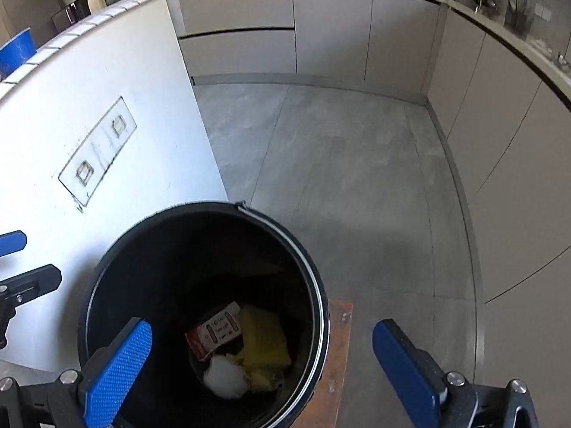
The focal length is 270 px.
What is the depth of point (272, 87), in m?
1.487
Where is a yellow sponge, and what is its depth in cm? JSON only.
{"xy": [265, 346], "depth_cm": 35.6}
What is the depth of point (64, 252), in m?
0.302
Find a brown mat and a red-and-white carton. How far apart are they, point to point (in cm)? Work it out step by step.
Brown mat: at (328, 395), depth ≈ 36.3 cm
Red-and-white carton: at (216, 333), depth ≈ 39.5 cm
Gap across the image ≈ 20.3 cm
Depth gap = 39.5 - 36.3 = 3.2 cm
Straight-line distance = √(gap across the image² + depth gap²) = √(20.3² + 3.2²) = 20.6 cm
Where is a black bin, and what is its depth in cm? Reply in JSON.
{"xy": [313, 292], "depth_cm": 20.1}
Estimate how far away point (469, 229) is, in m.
0.861
